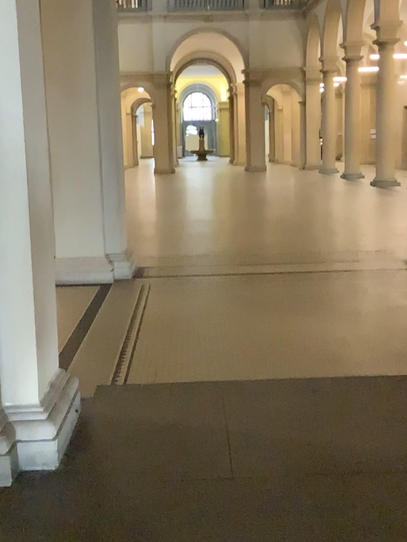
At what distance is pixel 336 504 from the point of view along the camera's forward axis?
3.05 meters

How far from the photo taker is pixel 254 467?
134 inches

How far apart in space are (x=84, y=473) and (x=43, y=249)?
1.07 metres

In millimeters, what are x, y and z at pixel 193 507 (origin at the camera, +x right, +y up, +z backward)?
(-42, -979, -3059)

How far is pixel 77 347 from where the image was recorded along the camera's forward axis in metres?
4.93

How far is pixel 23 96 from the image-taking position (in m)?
3.26

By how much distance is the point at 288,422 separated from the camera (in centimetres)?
393

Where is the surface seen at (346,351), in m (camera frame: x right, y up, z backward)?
(0.98, -0.55, -4.98)

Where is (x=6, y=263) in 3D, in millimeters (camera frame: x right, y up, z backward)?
(-912, 38, -3348)

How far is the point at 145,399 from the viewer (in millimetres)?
4302

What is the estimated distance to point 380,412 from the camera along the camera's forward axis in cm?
402

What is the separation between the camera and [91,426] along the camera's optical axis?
13.0ft

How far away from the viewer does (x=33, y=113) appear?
333 centimetres
